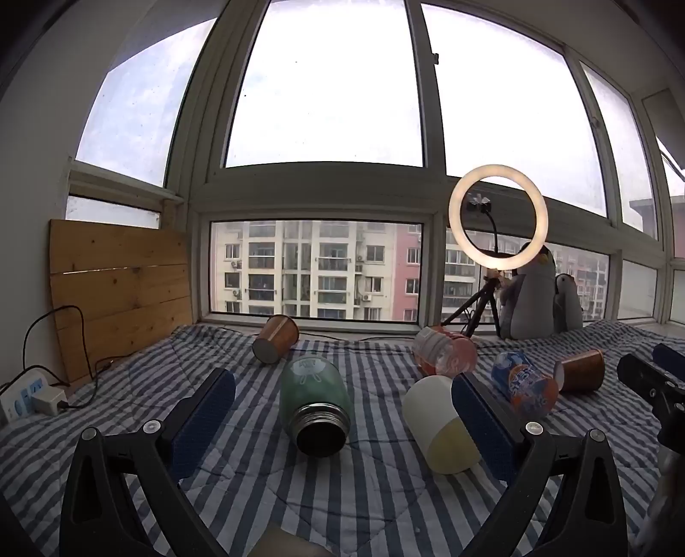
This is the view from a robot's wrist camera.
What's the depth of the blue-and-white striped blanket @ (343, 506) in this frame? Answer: 0.159 m
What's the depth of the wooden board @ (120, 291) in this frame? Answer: 0.398 m
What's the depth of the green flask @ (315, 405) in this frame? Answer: 0.223 m
